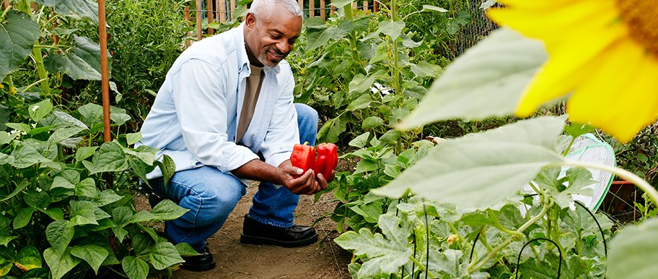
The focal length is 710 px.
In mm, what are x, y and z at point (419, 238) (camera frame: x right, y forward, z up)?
(226, 1776, -247)

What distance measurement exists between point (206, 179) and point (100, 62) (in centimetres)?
59

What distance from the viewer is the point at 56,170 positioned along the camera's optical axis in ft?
7.53

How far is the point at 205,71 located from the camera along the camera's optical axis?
2703 millimetres

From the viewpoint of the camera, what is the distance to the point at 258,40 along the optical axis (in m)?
2.76

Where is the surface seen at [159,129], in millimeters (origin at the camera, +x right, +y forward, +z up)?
(-680, 2860, 42)

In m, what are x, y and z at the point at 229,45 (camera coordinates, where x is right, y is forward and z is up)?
(-0.39, 2.82, 0.37)

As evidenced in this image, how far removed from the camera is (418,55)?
4127 mm

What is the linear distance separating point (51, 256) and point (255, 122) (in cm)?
110

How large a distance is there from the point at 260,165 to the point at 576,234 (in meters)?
1.38

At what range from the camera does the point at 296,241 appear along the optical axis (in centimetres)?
312

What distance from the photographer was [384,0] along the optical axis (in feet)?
15.8

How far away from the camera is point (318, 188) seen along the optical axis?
9.05 ft

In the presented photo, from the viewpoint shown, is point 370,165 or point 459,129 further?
point 459,129

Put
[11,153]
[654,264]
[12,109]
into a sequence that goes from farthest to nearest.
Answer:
1. [12,109]
2. [11,153]
3. [654,264]

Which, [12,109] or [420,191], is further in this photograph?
[12,109]

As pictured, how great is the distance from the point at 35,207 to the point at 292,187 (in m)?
0.90

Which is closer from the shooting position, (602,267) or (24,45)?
(602,267)

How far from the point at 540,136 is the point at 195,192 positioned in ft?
7.51

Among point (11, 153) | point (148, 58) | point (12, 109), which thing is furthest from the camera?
point (148, 58)

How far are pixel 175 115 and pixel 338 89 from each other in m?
1.90

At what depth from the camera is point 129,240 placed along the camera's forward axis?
278 centimetres

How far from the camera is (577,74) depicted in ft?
0.97
